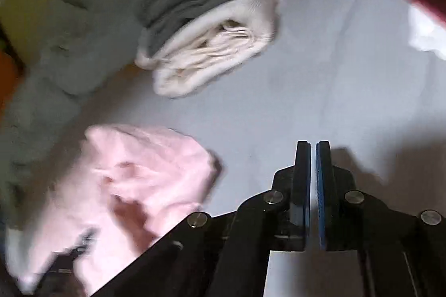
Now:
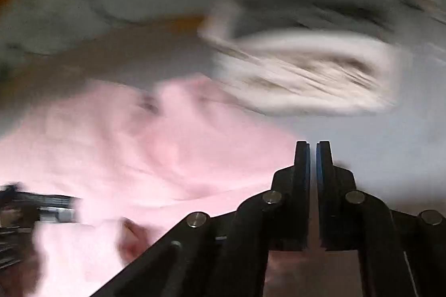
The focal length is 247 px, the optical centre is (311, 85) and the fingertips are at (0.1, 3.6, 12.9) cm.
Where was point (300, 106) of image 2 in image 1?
[211, 74]
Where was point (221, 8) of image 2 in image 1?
[140, 39]
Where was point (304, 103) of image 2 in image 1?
[213, 70]
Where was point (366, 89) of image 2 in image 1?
[246, 37]
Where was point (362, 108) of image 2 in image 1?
[250, 52]
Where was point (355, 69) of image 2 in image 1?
[231, 27]
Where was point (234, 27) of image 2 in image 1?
[148, 46]
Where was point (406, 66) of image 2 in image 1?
[280, 6]
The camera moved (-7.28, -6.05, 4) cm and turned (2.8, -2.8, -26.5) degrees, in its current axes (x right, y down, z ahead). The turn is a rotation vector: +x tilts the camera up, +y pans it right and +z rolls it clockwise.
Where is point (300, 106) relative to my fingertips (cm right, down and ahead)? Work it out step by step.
In image 1: (211, 74)
Lens distortion: too large to triangulate
Estimated depth ≈ 21.2 cm
Right of the camera = (x - centre x) * depth / focal length = (300 - 311) * 21.2 / 247 = -0.9 cm
Down from the camera = (y - centre y) * depth / focal length = (106 - 85) * 21.2 / 247 = 1.8 cm
Offset = (right, down, depth) - fingertips = (-0.9, 1.8, 21.2) - (0.1, 3.6, 12.9) = (-1.0, -1.8, 8.3) cm
Would the fingertips close on that exact spot? no
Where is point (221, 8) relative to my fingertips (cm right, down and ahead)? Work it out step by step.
In image 1: (140, 39)
Lens distortion: too large to triangulate
Estimated depth ≈ 26.2 cm
Right of the camera ≈ -10.5 cm
Down from the camera ≈ -8.8 cm
Offset = (right, down, depth) - fingertips = (-10.5, -8.8, 26.2) - (0.1, 3.6, 12.9) = (-10.6, -12.4, 13.3) cm
Would the fingertips close on that exact spot? no
